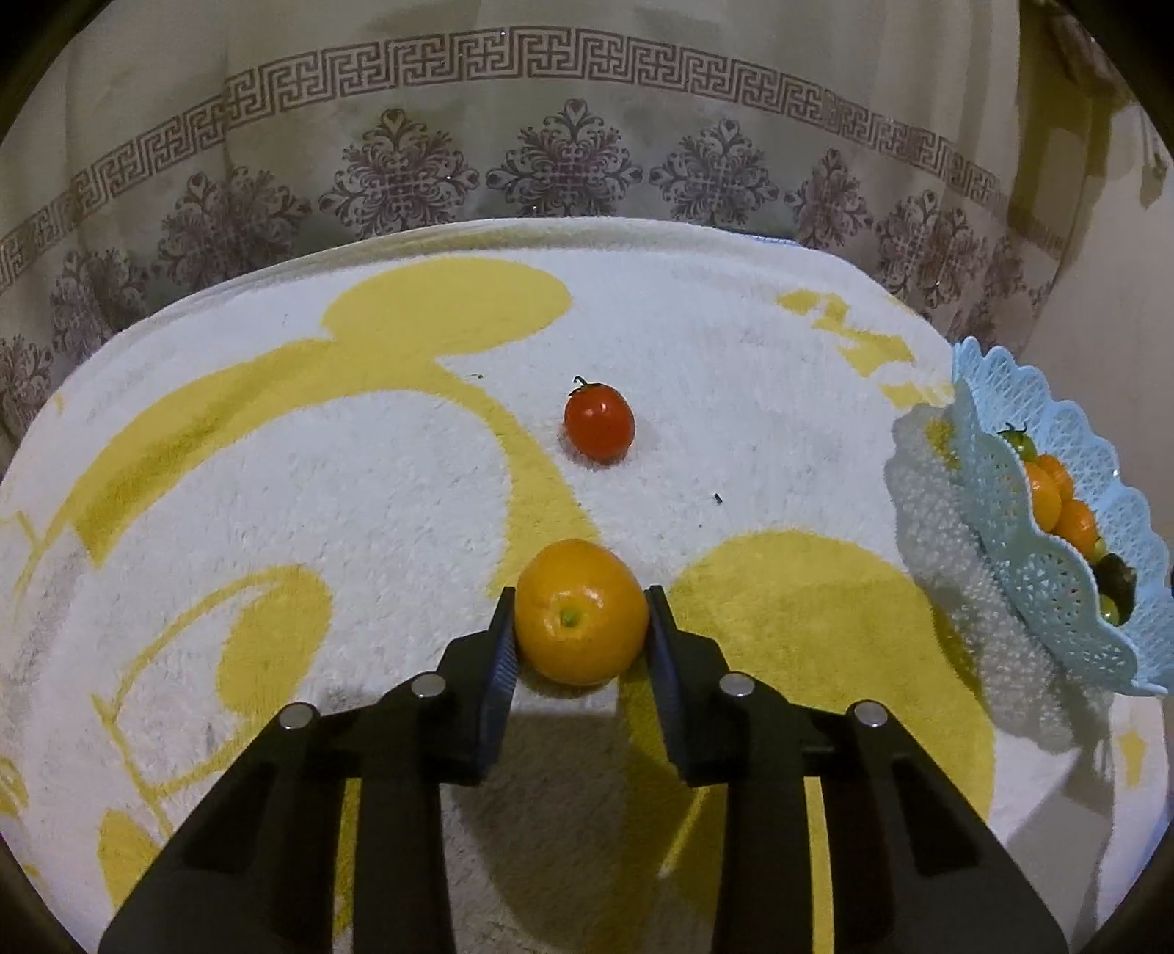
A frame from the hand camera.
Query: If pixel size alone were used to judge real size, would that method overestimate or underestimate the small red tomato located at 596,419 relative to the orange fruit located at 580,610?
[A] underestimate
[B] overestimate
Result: [A]
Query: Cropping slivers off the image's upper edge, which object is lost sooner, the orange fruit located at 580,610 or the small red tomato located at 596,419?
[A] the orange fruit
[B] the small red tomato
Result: [B]
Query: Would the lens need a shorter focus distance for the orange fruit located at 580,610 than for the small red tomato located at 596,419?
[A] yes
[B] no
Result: [A]
